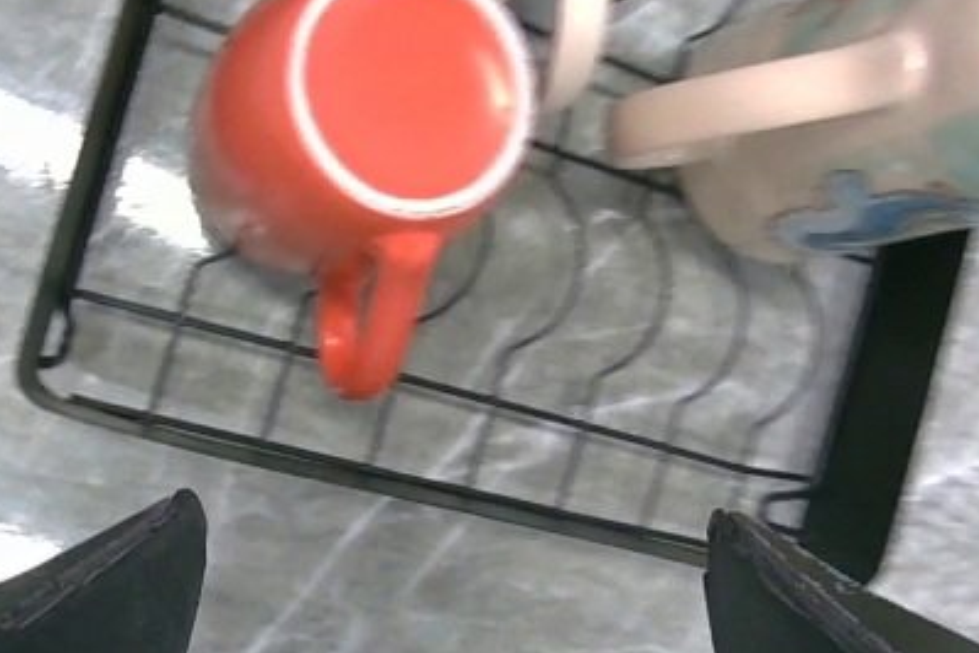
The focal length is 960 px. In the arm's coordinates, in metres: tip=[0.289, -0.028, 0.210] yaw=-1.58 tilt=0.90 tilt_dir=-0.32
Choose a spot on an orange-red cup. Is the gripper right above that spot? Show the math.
Orange-red cup: pixel (361, 121)
Spot straight below the gripper: (275, 441)
Offset right in the image: about 0.000 m
Offset up in the image: about 0.078 m
Image right, in the arm's axes = (cos(yaw), sin(yaw)) = (cos(-1.58), sin(-1.58)) = (-0.009, -1.000)
Image up, in the arm's axes = (-sin(yaw), cos(yaw)) = (1.000, -0.009)
Move = offset right * image right + offset up * image up = 0.000 * (-0.009, -1.000) + 0.078 * (1.000, -0.009) = (0.078, -0.001) m
New position = tip + move = (0.289, -0.028) + (0.078, -0.001) = (0.367, -0.029) m
Distance to move = sqrt(0.078^2 + (-0.001)^2) = 0.078 m
Lined up (within 0.02 m)? 0.078 >= 0.02, so no
